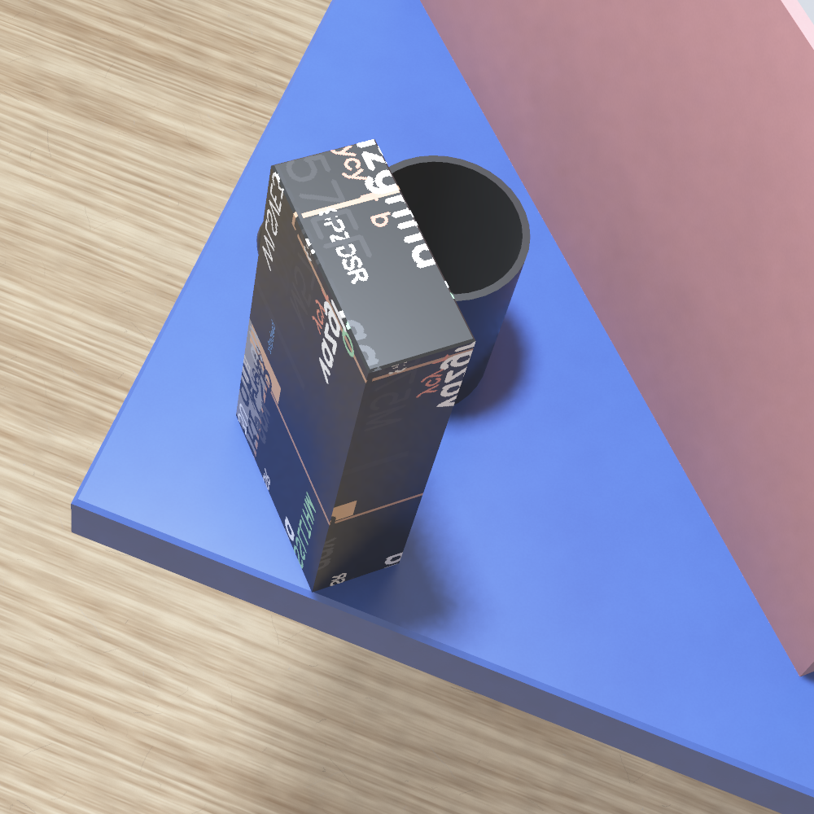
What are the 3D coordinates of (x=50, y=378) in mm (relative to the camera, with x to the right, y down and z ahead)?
(-347, -27, 1811)

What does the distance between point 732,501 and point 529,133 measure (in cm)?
18.6

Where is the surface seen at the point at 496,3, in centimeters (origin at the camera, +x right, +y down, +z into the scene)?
(3.8, -17.3, 79.9)

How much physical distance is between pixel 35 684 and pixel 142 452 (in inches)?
38.47

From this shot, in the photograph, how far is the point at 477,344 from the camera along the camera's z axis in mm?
728

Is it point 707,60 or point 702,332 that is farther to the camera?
point 702,332

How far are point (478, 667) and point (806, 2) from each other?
315 mm

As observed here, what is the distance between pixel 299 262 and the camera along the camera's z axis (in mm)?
606

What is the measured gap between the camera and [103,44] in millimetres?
2021

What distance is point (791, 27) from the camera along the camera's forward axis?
1.979 ft

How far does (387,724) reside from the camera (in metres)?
1.690

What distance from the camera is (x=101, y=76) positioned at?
1.999 m

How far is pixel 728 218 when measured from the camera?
67.5cm

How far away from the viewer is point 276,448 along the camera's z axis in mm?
704

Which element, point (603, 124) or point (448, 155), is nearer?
point (603, 124)

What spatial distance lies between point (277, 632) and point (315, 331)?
1132 mm

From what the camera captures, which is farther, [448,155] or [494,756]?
[494,756]
